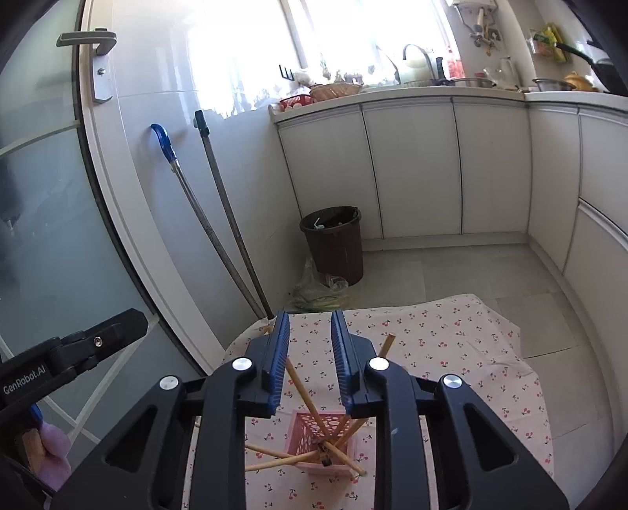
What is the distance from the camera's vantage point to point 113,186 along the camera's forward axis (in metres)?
0.27

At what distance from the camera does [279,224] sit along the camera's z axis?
1.03 metres

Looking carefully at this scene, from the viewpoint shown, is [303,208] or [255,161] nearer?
[255,161]

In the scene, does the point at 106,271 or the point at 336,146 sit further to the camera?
the point at 336,146

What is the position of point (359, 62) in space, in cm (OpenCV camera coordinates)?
(33.0, -131.0, 118.8)

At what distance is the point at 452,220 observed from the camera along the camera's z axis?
0.99 m

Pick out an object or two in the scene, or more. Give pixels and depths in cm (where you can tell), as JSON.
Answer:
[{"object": "cherry-print cloth", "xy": [440, 345], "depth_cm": 37.8}, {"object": "pink lattice basket", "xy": [304, 432], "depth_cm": 25.4}, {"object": "brown bin", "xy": [336, 243], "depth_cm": 93.0}, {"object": "glass door", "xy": [43, 220]}]

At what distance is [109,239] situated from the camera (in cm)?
28.7

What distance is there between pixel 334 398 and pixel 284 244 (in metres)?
0.78

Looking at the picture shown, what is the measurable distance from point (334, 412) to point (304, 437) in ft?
0.19

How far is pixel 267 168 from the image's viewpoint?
94.7cm

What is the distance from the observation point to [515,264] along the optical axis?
830 mm

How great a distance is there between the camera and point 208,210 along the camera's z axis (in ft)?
2.09

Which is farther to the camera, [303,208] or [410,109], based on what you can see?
[303,208]

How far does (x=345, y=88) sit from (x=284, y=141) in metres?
0.39

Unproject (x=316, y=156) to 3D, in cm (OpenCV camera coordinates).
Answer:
(3.0, -47.4, 104.2)

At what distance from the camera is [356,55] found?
1.17 m

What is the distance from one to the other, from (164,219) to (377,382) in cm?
56.8
